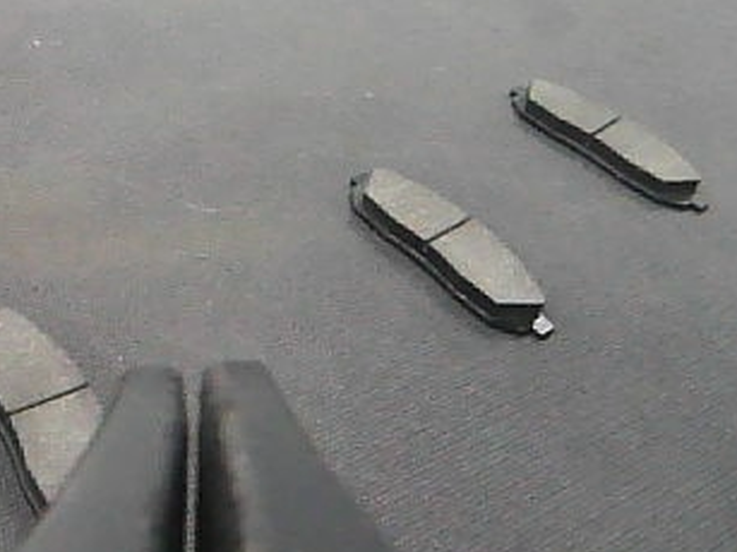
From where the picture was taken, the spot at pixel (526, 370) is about 505 mm away.
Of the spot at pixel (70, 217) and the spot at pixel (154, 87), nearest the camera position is the spot at pixel (70, 217).
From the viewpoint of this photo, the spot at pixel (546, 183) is 608 mm away.
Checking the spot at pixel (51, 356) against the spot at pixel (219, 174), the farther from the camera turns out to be the spot at pixel (219, 174).
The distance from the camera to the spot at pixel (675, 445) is 495 mm.
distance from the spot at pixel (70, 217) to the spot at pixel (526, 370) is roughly 202 mm
